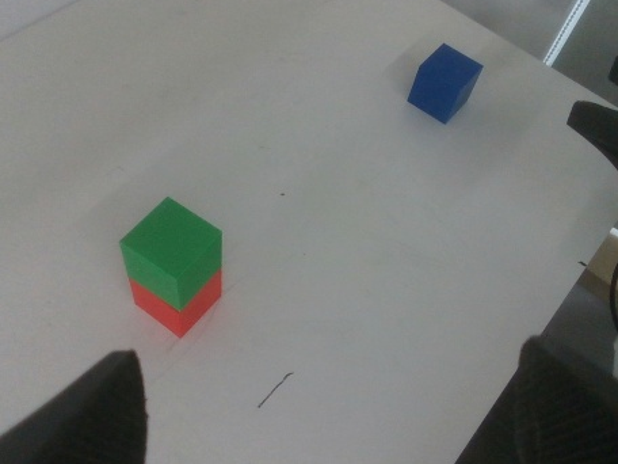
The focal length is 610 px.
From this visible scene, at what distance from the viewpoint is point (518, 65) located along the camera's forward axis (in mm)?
717

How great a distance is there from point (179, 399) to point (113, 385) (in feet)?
1.306

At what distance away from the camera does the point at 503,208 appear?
0.602 metres

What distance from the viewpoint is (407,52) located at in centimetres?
72.0

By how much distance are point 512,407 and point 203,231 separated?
28.3cm

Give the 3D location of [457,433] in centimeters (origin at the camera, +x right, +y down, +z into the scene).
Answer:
(11.6, 15.8, 47.8)

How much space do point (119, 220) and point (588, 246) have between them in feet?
1.451

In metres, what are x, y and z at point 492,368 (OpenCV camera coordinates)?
(0.153, 0.114, 0.510)

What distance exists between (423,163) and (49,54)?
1.383 ft

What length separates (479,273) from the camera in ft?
1.836

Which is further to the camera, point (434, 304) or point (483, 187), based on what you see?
point (483, 187)

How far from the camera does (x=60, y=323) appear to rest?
20.05 inches

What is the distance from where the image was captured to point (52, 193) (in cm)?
58.1

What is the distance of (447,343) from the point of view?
0.519 metres

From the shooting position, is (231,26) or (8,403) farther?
(231,26)

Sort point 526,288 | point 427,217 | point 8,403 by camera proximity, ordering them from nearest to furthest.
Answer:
point 8,403 → point 526,288 → point 427,217

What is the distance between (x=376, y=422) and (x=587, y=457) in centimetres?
40.5

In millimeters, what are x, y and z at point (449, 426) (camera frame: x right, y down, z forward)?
(110, 153, 480)

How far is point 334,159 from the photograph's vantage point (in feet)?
2.050

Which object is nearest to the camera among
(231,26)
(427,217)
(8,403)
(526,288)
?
(8,403)

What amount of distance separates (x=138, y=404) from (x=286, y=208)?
47.5cm

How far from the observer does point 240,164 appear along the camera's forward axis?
61.4 centimetres
